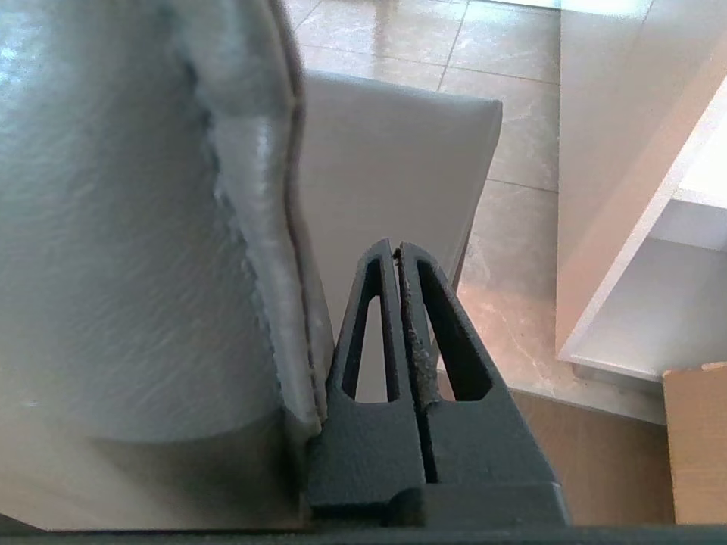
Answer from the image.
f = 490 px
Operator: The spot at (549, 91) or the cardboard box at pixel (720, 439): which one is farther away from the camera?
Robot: spot at (549, 91)
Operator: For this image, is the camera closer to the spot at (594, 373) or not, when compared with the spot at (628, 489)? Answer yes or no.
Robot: No.
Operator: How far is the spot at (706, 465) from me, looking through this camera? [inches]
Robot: 25.8
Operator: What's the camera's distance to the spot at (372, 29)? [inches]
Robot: 71.8
